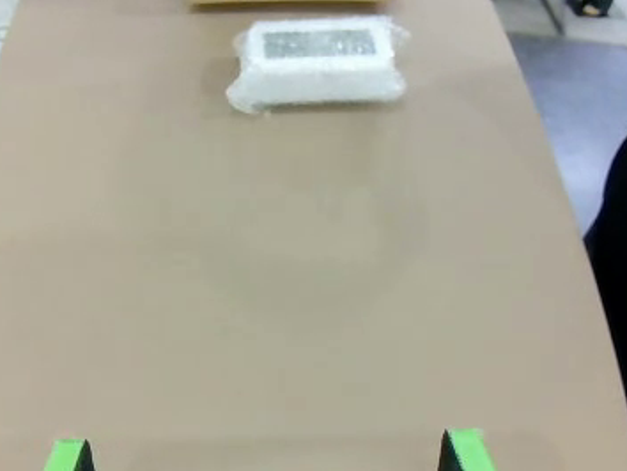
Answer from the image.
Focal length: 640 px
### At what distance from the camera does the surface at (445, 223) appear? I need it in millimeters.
575 mm

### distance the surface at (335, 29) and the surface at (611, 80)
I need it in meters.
1.873 m

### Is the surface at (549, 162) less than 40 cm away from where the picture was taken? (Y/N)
N

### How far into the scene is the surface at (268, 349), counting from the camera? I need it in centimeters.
49.5 cm

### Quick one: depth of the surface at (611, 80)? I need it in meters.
2.130 m

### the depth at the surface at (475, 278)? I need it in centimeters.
54.5 cm

